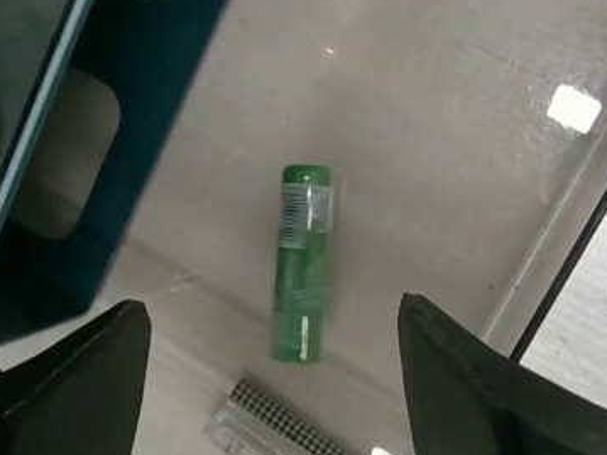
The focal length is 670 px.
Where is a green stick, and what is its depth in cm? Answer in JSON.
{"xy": [305, 263], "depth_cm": 24.2}
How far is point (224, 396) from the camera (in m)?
0.27
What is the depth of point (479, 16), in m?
0.23
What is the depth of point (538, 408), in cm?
8.4
